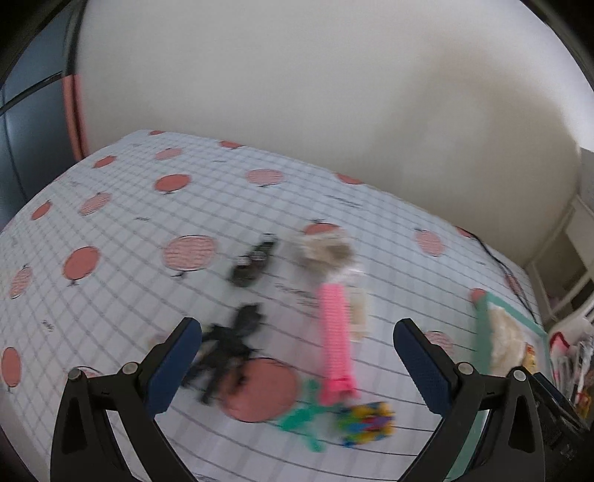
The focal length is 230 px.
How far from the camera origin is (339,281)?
0.239 m

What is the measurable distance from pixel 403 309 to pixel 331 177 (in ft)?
0.994

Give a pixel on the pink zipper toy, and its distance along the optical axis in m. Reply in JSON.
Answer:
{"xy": [336, 349], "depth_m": 0.174}

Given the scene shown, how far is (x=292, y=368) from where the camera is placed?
0.192 metres

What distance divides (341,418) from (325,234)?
212mm

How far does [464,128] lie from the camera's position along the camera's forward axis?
34.3 cm

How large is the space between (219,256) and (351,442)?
246 millimetres

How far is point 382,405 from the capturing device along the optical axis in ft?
0.486

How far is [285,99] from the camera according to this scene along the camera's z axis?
0.460m

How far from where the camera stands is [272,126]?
20.35 inches

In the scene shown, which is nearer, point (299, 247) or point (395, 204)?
point (299, 247)

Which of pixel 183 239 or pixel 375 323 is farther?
pixel 183 239

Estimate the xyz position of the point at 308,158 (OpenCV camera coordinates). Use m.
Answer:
(0.031, -0.248, 0.544)

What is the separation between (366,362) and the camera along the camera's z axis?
0.204 m

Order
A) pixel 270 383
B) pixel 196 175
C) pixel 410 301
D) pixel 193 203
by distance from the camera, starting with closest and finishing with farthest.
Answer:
pixel 270 383 < pixel 410 301 < pixel 193 203 < pixel 196 175

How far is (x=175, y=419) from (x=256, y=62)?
0.676 meters

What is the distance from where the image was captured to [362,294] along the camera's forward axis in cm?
22.5

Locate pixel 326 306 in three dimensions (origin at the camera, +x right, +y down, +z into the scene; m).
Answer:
(0.025, 0.042, 0.185)
